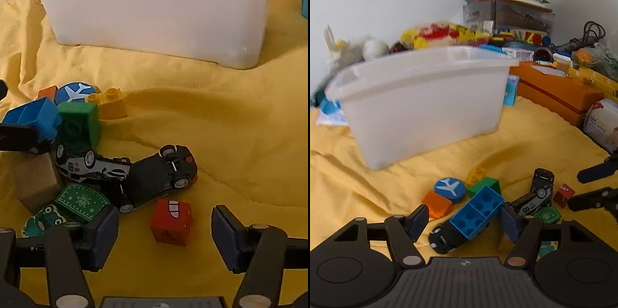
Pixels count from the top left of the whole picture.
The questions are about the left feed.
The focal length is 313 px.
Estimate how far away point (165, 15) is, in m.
0.271
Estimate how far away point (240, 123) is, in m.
0.239
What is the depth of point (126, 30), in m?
0.300
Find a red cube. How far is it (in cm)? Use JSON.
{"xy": [171, 221], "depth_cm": 17.6}
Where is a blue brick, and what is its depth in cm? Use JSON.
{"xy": [35, 115], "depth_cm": 20.7}
